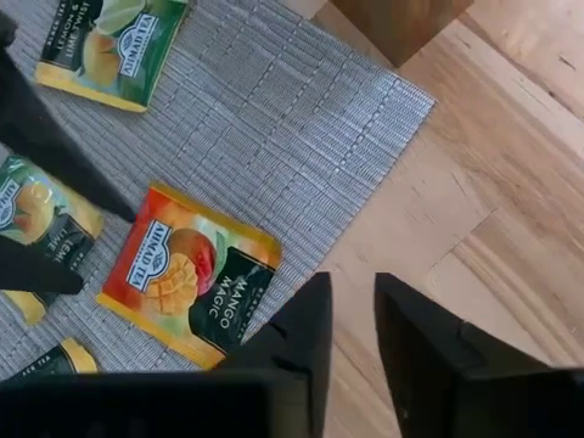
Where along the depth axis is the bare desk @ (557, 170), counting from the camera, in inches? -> 5.4 inches
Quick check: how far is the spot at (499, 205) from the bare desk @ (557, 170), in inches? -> 0.9 inches
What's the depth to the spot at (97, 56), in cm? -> 20.8 centimeters
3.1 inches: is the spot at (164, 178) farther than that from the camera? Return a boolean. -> True
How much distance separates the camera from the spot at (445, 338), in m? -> 0.065 meters
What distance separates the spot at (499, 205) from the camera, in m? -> 0.143 meters
